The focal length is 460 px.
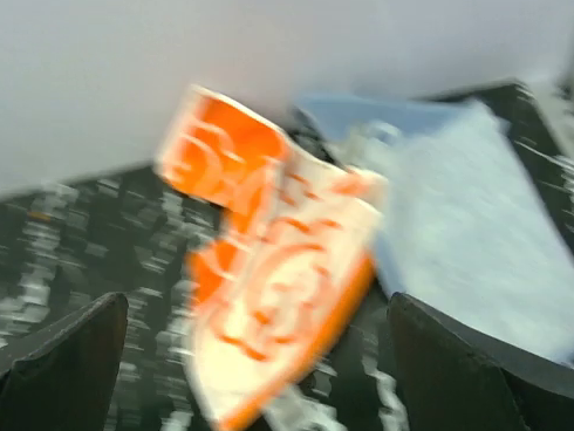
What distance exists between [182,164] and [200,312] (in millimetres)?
201

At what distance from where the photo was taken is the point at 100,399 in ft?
0.390

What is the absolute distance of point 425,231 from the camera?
0.420m

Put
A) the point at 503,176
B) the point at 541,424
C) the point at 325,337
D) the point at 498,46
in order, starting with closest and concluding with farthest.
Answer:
the point at 541,424
the point at 325,337
the point at 503,176
the point at 498,46

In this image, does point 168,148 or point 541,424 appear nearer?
point 541,424

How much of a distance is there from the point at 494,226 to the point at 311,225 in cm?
16.1

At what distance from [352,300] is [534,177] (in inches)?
8.51

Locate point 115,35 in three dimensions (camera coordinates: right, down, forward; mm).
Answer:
(-175, -183, 468)

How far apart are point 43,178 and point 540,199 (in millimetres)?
597

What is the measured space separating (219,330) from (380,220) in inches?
7.05

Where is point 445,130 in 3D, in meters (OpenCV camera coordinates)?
(0.163, -0.087, 0.487)

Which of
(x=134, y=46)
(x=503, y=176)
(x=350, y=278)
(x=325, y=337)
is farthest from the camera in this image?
(x=134, y=46)

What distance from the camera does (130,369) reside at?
413 millimetres

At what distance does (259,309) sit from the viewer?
0.407 m

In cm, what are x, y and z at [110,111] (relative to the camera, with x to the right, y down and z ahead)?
(-20.9, -12.3, 53.9)

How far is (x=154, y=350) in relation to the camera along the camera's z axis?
16.54 inches

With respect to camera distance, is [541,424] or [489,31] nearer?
[541,424]

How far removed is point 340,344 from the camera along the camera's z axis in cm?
38.5

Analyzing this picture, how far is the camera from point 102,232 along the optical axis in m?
0.538

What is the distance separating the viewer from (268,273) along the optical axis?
42.9 cm

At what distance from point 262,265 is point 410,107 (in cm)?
23.9

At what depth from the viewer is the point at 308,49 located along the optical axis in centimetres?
49.7

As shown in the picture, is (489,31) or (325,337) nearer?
(325,337)
